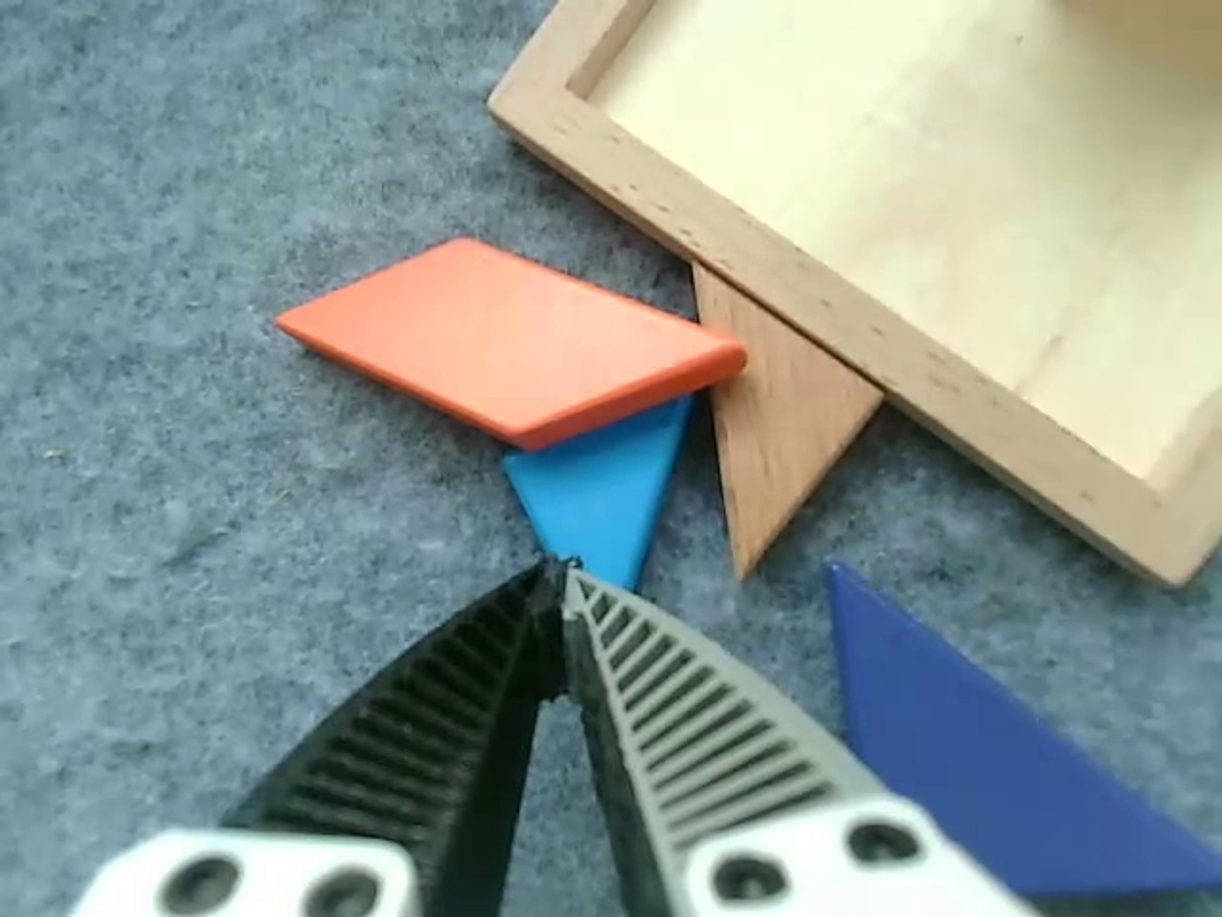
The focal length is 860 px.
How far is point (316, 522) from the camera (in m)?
0.140
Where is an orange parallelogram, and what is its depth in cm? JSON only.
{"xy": [508, 341], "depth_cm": 12.2}
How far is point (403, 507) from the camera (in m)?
0.138
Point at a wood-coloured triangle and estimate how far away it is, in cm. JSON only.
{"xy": [785, 413], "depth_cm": 12.0}
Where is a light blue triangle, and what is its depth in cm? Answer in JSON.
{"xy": [602, 488], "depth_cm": 12.5}
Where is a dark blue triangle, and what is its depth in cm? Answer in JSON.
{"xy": [974, 757], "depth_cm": 11.3}
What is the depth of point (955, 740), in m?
0.114
